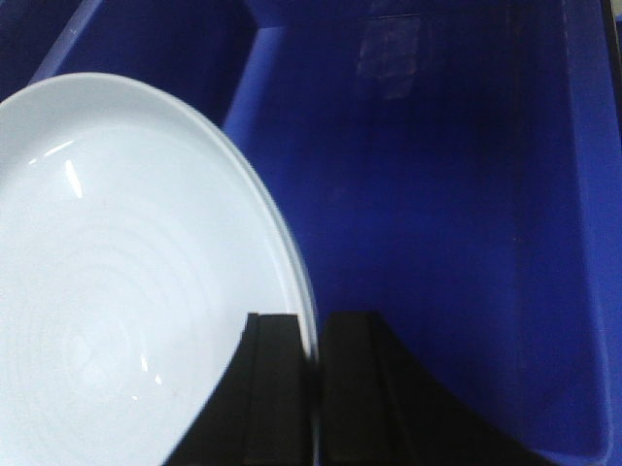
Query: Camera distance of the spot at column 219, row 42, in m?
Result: 0.538
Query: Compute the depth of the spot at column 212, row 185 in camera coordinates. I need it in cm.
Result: 13.6
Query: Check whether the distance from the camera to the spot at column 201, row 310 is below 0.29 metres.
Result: Yes
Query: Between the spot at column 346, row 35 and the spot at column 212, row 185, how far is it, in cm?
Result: 45.9
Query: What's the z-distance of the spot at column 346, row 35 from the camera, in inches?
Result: 21.5
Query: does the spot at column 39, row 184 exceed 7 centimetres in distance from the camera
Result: Yes
